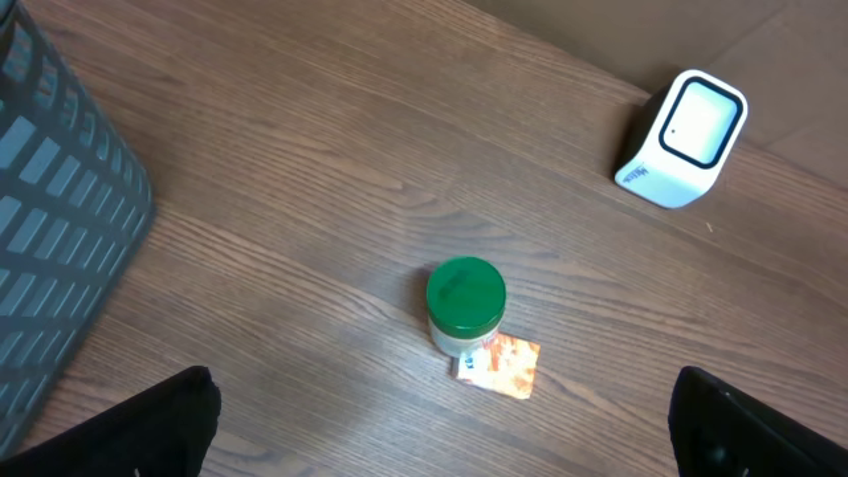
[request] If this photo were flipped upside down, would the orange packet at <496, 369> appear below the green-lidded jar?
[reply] no
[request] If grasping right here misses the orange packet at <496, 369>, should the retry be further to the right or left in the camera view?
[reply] right
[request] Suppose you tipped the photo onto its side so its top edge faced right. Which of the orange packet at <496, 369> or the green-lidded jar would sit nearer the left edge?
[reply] the orange packet
